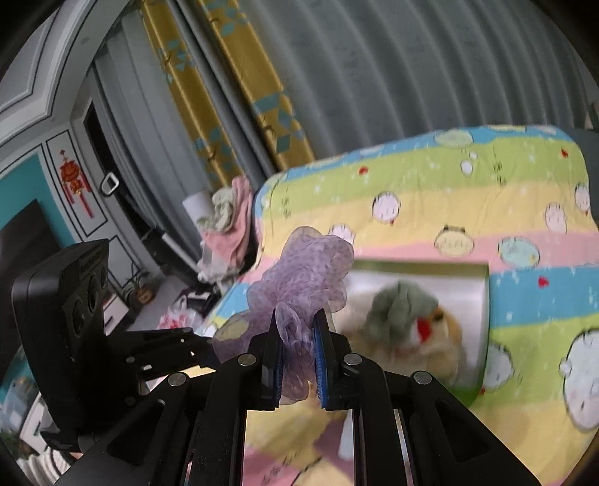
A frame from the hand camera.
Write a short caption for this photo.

A black gripper works above a bed with a colourful cartoon cover, in a room with grey curtains.

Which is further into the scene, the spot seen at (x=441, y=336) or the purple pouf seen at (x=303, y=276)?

spot seen at (x=441, y=336)

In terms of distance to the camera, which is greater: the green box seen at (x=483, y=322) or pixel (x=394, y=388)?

green box seen at (x=483, y=322)

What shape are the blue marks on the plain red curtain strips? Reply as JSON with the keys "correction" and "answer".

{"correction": "The curtain strips are yellow-gold, not red.", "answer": "diamond-like shapes"}

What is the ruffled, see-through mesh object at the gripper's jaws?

A bath pouf

